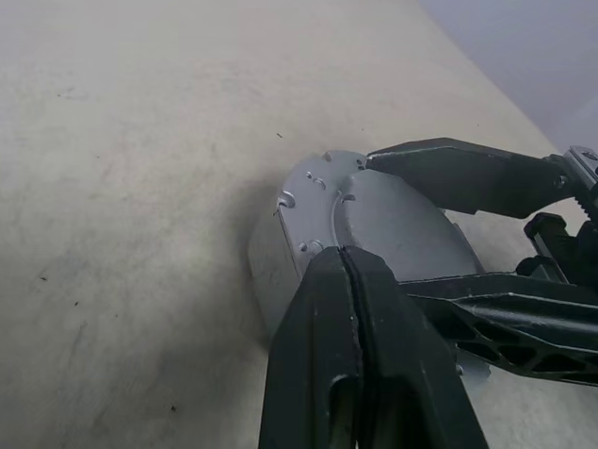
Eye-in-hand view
1. which of the motor housing at (x=279, y=272) and pixel (x=200, y=206) does the camera see from farther away
A. the motor housing at (x=279, y=272)
B. pixel (x=200, y=206)
B
2. I want to know how far pixel (x=29, y=92) is from the camera.
A. 23.5 in
B. 11.0 in
C. 5.1 in
C
3. Between the motor housing at (x=279, y=272) and pixel (x=213, y=150), how far is it?
A. 2.9 in
B. 1.6 in
C. 0.9 in
D. 0.5 in
A
4. Estimate depth: pixel (x=213, y=150).
A. 2.8 in
B. 6.1 in
C. 9.0 in
D. 4.2 in
B
5. In three-dimensional space, how far apart are pixel (x=200, y=390) and pixel (x=382, y=252)?
A. 2.6 in
B. 1.7 in
A
6. Between pixel (x=200, y=390) and pixel (x=561, y=435), which is nearer the lens?
A. pixel (x=561, y=435)
B. pixel (x=200, y=390)
B
7. For pixel (x=53, y=333) and pixel (x=382, y=252), whose distance to the camera is larger?
A. pixel (x=382, y=252)
B. pixel (x=53, y=333)
A
8. Please give distance of pixel (x=29, y=92) from pixel (x=53, y=333).
A. 5.0 in
B. 3.6 in
B
